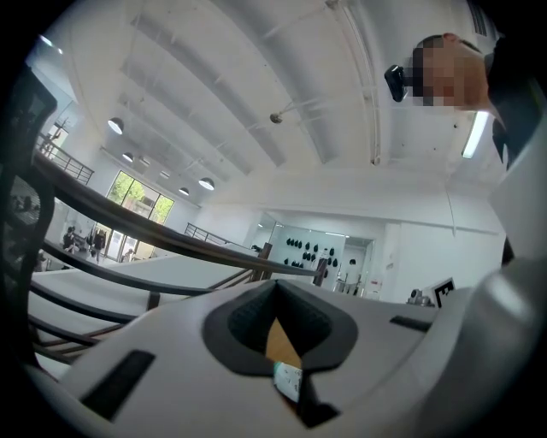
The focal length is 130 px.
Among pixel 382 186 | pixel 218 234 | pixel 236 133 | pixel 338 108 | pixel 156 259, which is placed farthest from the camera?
pixel 218 234

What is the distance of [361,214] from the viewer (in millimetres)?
2096

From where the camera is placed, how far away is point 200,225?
5.682 meters

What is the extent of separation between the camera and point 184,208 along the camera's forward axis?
575.9 cm

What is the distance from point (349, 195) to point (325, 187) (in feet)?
1.894

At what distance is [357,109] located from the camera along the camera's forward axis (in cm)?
160.8

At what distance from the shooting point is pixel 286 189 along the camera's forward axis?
337.4 centimetres

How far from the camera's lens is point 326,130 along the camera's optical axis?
2330mm

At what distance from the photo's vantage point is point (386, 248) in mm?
2596

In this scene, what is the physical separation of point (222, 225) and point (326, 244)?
3770 millimetres

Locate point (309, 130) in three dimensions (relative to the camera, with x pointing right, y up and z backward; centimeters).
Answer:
(73.8, 178.7, -231.4)

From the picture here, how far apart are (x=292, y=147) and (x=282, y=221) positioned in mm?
2910

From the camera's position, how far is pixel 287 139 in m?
2.978

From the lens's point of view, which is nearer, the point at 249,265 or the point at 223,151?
the point at 249,265

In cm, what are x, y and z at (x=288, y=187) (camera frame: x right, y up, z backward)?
(38.4, 77.9, -337.5)

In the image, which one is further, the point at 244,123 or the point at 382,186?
the point at 244,123

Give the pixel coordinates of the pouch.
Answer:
(289, 380)

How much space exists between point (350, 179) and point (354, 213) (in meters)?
0.831
